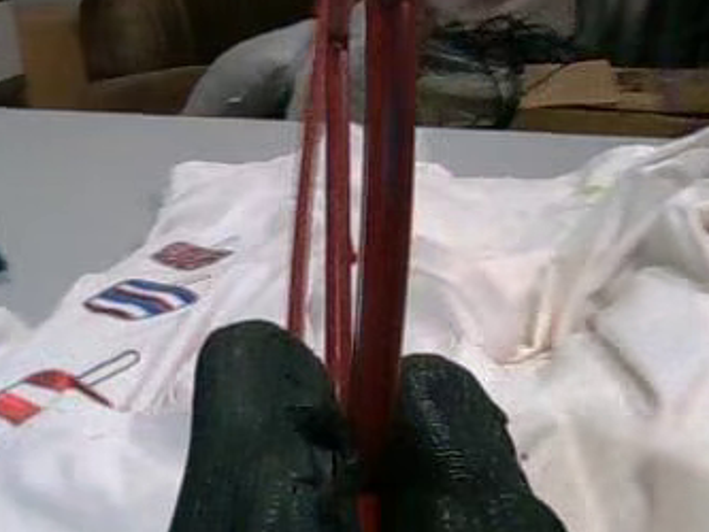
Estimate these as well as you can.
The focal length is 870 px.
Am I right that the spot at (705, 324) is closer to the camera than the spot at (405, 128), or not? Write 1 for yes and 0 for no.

0

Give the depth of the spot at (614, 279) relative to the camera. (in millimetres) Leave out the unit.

328

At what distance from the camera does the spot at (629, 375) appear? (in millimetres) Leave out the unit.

236

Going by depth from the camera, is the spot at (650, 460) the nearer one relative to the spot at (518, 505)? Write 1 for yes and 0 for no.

0

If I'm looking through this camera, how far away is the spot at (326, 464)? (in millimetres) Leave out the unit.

68

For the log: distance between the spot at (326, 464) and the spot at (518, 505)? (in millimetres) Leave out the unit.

16

